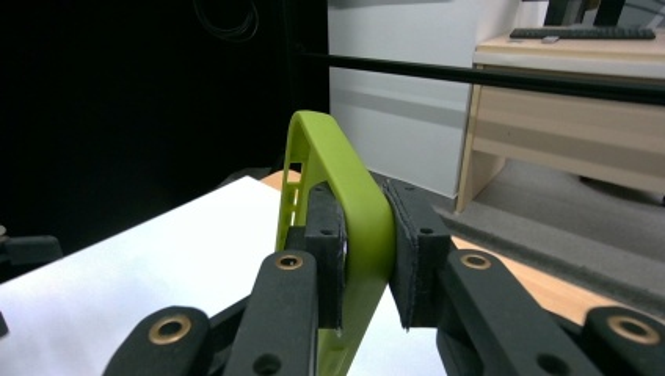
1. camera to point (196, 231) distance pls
Close to 21 in.
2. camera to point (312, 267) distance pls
Close to 3 in.
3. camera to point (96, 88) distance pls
Close to 43 in.
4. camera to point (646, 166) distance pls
Close to 42 in.
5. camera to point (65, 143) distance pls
Close to 42 in.
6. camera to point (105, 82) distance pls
Close to 44 in.
